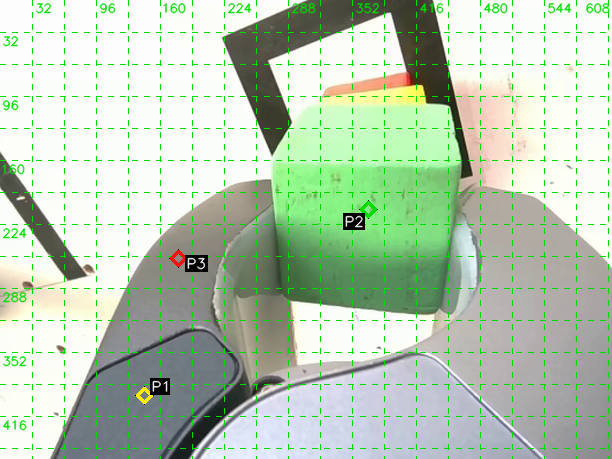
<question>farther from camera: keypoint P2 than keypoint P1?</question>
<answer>Yes</answer>
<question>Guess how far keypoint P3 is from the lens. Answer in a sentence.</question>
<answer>Looking through the camera, keypoint P3 is about 0.09 m away.</answer>
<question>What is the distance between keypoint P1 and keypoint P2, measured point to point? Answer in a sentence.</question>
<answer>Between keypoint P1 and keypoint P2, the distance is 0.05 m.</answer>
